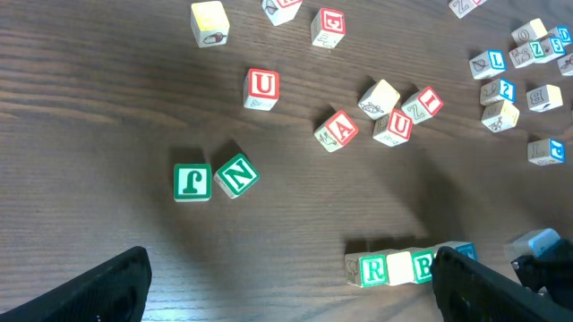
If the gripper moved sideways into the green block near (237, 175), which side of the gripper, right or left, would lead into the contact, as the camera sees it?
=> left
For 'the gripper does not have the green block near (237, 175) on its ___ side' to be accurate in the camera view, which word goes in the blank, left or right?
=> right
